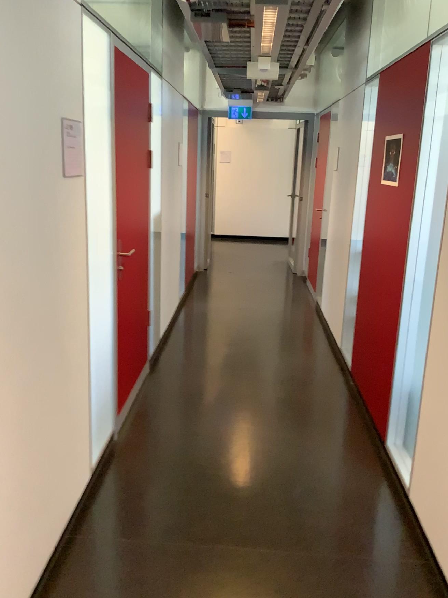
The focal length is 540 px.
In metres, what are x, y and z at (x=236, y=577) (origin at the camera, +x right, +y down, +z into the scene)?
(0.05, 1.08, 2.16)

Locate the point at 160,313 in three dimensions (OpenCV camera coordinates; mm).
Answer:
(-513, 117, 4368)

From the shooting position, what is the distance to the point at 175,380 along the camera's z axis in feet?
13.1

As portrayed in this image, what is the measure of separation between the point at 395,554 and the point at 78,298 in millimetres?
1690

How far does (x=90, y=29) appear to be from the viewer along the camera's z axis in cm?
228

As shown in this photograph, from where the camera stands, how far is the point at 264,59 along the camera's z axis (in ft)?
11.5

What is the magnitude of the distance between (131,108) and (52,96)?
1.39 m

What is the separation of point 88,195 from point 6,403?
117 centimetres

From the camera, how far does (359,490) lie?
273 centimetres

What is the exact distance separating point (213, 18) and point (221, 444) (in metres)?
2.35

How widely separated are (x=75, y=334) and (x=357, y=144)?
298 centimetres

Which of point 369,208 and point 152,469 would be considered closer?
point 152,469

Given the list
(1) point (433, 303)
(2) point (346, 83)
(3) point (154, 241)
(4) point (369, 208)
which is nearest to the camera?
(1) point (433, 303)

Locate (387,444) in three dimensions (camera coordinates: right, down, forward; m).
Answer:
(0.88, 0.78, 2.96)

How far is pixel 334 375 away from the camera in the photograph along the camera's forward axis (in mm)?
4187

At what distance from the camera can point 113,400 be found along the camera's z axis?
2.94 metres

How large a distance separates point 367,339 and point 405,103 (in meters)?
1.43

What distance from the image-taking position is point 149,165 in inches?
145

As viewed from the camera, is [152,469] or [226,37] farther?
[226,37]

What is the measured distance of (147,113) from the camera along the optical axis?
358 cm

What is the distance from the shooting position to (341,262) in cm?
477

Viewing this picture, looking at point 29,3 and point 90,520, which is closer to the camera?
point 29,3

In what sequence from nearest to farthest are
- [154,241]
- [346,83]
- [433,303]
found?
[433,303], [154,241], [346,83]
